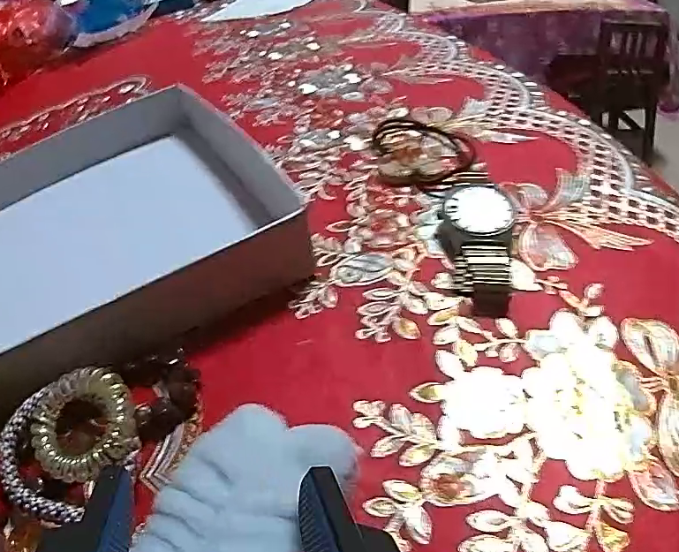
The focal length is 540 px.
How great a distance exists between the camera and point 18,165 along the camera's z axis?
0.33m

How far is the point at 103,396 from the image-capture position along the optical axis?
0.17 meters

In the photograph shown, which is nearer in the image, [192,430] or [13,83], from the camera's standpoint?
[192,430]

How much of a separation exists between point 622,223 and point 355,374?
158mm

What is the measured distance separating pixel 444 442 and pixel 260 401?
0.220 ft

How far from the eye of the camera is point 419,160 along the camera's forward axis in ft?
0.95

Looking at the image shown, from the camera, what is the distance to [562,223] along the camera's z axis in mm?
248

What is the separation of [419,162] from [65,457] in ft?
0.73

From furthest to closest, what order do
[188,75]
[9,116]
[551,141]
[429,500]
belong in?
[9,116] > [188,75] > [551,141] > [429,500]

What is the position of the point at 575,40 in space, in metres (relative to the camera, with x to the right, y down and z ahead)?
(0.867, -0.829, 1.672)

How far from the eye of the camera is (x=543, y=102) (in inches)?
13.69

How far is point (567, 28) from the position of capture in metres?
1.64

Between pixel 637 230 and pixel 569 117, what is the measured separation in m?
0.12

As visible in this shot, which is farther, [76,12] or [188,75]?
[76,12]

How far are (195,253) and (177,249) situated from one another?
0.47 inches

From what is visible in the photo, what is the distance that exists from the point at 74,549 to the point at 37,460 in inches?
4.83

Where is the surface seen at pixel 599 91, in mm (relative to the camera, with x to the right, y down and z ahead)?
(844, -586, 1514)

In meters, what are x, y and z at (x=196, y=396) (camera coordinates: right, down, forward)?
(-0.051, 0.044, 0.189)

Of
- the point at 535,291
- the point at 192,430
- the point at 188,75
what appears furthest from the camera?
the point at 188,75

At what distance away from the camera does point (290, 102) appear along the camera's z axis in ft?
1.27

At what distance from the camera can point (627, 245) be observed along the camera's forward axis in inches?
9.15

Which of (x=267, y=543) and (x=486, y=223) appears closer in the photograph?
(x=267, y=543)

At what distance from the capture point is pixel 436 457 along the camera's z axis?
16.6 centimetres
